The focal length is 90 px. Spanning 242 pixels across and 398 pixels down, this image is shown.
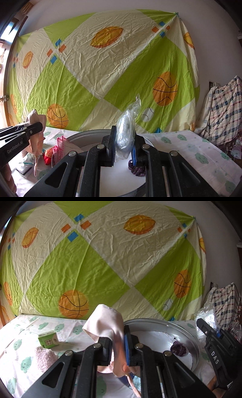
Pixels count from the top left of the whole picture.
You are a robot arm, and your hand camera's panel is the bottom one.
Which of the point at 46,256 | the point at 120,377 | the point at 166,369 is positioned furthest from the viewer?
the point at 46,256

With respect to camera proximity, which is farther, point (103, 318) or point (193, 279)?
point (193, 279)

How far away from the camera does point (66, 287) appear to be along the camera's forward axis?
33.5 cm

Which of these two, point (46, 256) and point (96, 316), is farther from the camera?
point (46, 256)

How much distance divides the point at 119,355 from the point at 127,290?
316 millimetres

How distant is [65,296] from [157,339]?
0.411 metres

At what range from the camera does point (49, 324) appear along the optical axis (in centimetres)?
34.2

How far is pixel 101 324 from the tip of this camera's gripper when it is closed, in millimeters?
36

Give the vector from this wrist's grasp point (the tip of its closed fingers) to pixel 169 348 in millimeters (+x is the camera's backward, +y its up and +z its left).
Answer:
(-132, -117, -179)

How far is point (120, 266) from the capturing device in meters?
0.338

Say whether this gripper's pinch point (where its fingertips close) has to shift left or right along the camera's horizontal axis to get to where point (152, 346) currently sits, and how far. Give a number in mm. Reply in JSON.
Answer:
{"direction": "right", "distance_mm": 119}

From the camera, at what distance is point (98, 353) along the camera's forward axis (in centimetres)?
7.1

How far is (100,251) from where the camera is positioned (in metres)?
0.306

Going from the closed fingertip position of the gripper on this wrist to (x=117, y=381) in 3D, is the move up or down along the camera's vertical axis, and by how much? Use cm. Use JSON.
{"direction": "down", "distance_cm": 14.3}

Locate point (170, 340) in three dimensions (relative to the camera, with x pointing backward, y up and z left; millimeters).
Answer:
(-300, -137, -202)

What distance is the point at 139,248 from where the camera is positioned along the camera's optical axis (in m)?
0.320

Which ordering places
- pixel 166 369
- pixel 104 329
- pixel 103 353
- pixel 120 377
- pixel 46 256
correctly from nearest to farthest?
pixel 166 369
pixel 103 353
pixel 104 329
pixel 120 377
pixel 46 256

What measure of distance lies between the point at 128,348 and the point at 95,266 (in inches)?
12.72

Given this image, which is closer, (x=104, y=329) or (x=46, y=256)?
(x=104, y=329)

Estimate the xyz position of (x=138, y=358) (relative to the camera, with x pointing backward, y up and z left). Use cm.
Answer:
(-6.8, -4.5, -1.7)

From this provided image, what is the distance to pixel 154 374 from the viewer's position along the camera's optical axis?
0.043 metres

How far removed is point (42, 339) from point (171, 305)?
1.907 feet

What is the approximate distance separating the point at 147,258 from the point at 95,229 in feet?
0.805

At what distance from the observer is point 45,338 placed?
0.200 meters

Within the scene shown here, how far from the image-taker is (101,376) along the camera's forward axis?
0.169 meters

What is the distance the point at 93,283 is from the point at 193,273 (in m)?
0.544

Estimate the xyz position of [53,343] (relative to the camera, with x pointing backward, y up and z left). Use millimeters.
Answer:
(-225, -125, 207)
